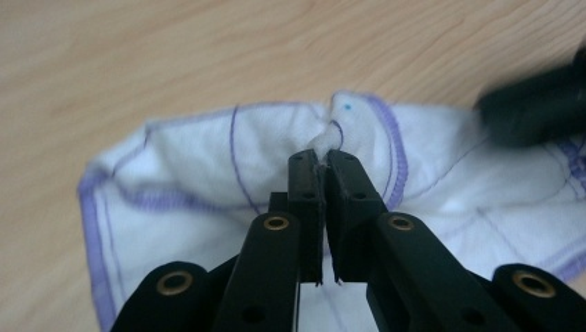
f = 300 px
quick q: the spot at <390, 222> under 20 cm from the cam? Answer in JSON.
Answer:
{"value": true}
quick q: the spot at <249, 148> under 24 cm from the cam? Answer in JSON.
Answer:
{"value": true}
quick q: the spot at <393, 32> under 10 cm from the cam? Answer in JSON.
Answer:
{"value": false}
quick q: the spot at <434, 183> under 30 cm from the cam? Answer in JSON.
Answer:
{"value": true}
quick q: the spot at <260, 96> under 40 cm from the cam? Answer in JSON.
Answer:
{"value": true}
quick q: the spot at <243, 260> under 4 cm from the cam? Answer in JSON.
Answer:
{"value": false}
